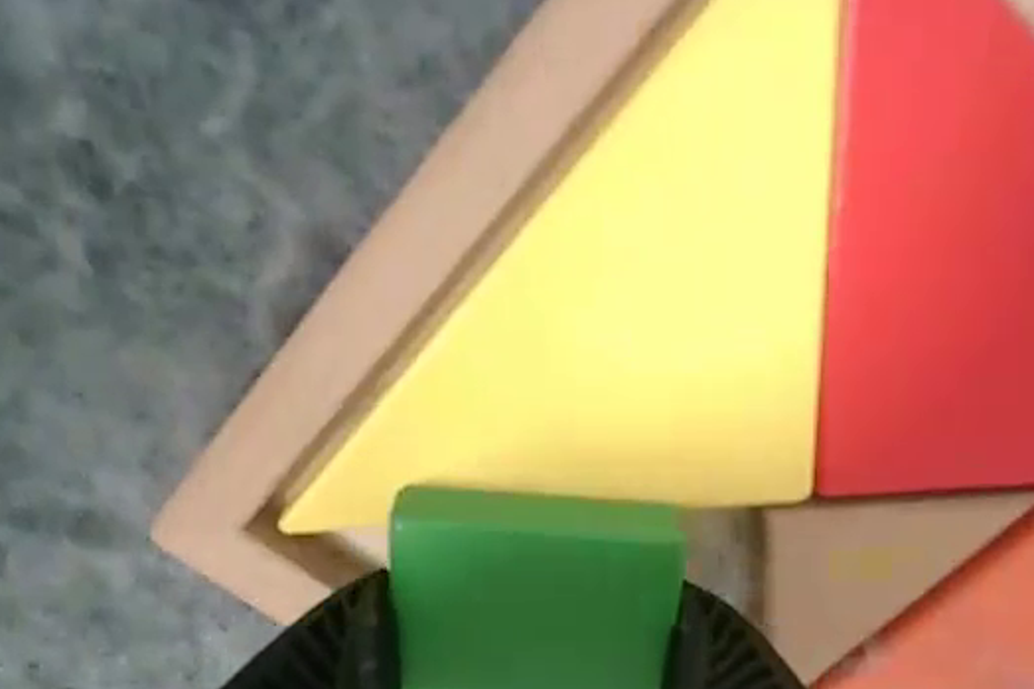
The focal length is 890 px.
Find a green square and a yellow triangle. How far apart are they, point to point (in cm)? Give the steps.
Green square: at (537, 605), depth ~ 11.0 cm
Yellow triangle: at (628, 354), depth ~ 10.5 cm
Difference across the image ~ 3.2 cm
Depth difference = 11.0 - 10.5 = 0.5 cm
Total distance = sqrt(difference across the image**2 + depth difference**2) = sqrt(3.2**2 + 0.5**2) = 3.2 cm
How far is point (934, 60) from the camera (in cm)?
9.0
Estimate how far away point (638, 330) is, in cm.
10.4
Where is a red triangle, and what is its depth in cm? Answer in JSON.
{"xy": [983, 310], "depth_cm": 10.1}
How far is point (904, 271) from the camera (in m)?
0.10
